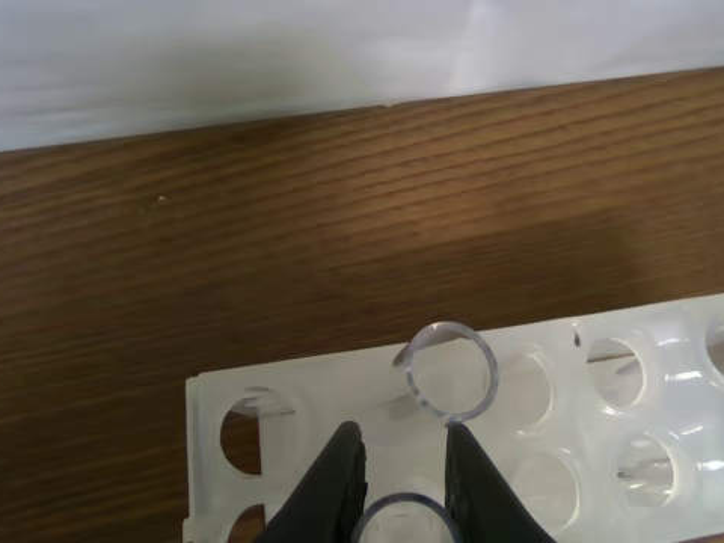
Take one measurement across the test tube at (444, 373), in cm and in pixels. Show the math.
True size ≈ 2.8 cm
Edges: (378, 396), (494, 357)
Size in the image = √((494 - 378)² + (396 - 357)²) = 122 px
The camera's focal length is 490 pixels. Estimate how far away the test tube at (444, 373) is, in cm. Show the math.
Distance from the camera = focal length · true size / size in the image = 490 · 2.8 / 122 = 11.2 cm
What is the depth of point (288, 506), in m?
0.067
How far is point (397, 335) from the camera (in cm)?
20.8
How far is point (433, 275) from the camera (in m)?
0.219
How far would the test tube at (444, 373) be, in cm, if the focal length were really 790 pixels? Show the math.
Distance from the camera = focal length · true size / size in the image = 790 · 2.8 / 122 = 18.1 cm
